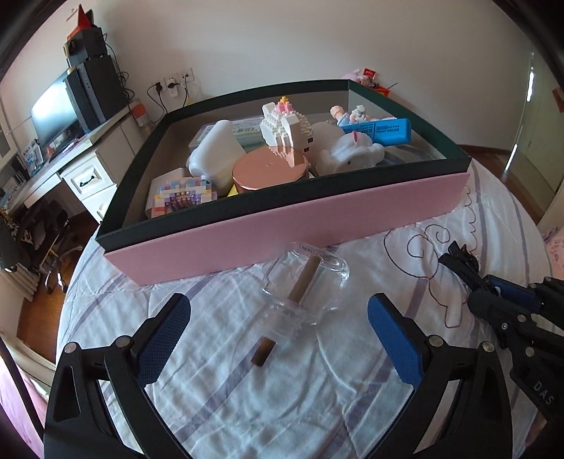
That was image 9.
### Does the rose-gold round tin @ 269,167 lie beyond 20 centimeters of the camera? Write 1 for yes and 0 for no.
0

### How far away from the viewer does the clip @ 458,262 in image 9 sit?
about 11.0 centimeters

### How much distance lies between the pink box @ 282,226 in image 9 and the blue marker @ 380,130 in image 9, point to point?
about 11.5 centimeters

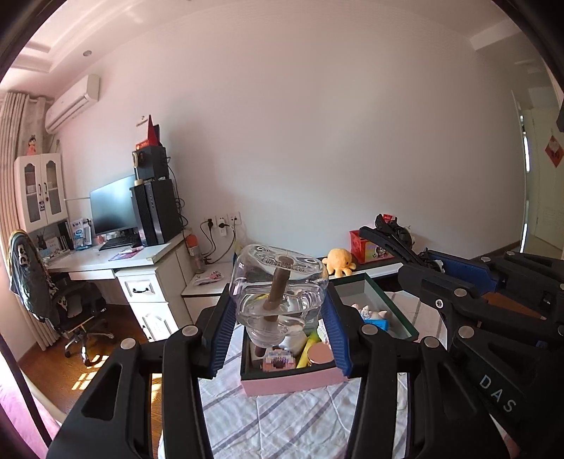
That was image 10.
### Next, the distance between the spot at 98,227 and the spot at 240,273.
about 180.0 centimeters

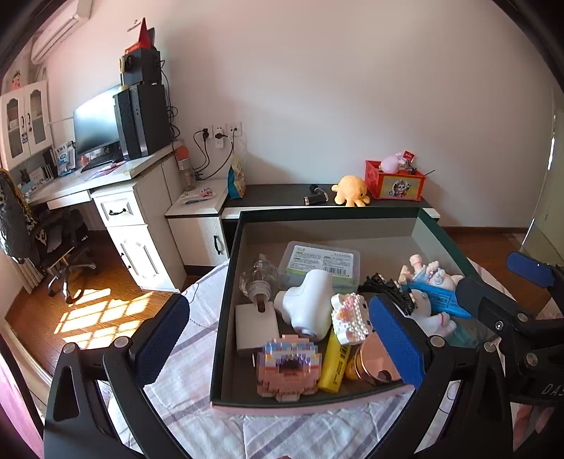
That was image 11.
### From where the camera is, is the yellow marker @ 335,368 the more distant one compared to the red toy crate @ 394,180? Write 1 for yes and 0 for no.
0

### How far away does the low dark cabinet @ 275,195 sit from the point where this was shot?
about 117.2 centimeters

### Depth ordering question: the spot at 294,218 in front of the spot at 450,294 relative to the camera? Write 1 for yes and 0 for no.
0

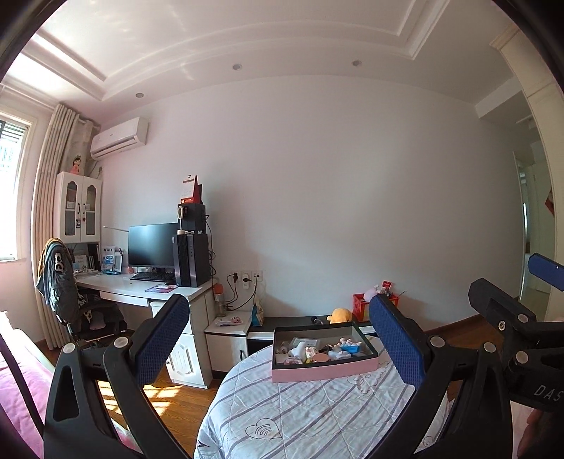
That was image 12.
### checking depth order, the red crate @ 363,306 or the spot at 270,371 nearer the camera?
the spot at 270,371

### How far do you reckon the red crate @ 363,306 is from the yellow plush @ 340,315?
about 20.7 centimeters

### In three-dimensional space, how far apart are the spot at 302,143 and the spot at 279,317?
about 144.3 centimeters

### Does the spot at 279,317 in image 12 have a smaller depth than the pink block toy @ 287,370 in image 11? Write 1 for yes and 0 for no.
0

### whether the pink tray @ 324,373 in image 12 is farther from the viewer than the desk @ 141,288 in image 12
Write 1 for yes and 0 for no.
0

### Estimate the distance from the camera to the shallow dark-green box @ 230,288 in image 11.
about 19.3 centimeters

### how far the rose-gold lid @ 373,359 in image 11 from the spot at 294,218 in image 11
about 20.8 centimeters

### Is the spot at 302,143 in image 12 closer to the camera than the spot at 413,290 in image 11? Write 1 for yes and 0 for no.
0

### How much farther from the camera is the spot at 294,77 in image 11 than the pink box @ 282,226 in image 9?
82.2 centimeters

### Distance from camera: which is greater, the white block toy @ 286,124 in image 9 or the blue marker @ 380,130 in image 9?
the blue marker

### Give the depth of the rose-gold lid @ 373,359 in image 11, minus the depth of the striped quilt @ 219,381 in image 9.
2.7 centimeters

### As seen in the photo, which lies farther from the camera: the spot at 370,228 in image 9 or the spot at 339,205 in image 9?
the spot at 370,228 in image 9

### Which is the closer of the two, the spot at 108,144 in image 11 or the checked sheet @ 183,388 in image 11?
the checked sheet @ 183,388 in image 11

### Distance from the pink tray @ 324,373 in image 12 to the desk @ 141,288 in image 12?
about 139.0 centimeters

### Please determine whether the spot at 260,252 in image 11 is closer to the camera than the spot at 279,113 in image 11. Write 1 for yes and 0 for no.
1

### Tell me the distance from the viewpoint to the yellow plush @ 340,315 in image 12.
about 136.9 centimeters

